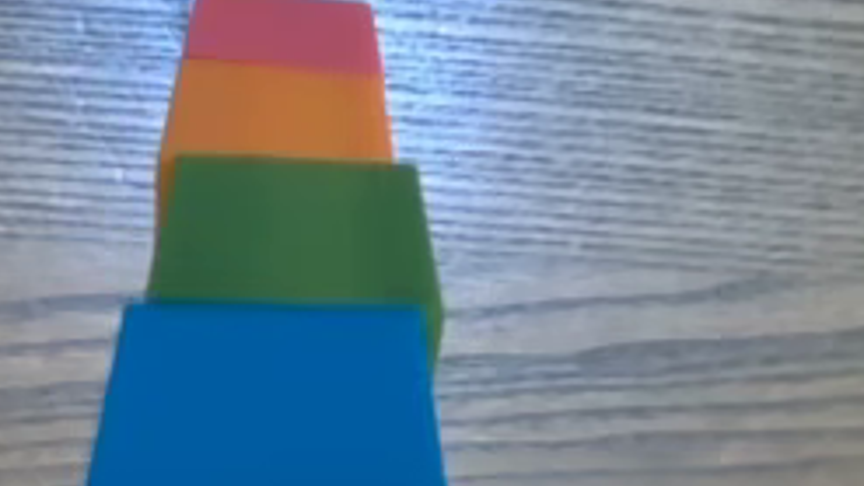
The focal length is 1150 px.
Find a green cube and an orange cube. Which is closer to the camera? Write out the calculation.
Green cube: at (292, 232), depth ≈ 10.6 cm
Orange cube: at (253, 110), depth ≈ 13.0 cm
Compare the depths: 10.6 < 13.0
Closer to the camera: green cube
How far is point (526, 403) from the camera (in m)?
0.234
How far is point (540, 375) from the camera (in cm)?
23.0
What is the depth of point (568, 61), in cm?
19.7
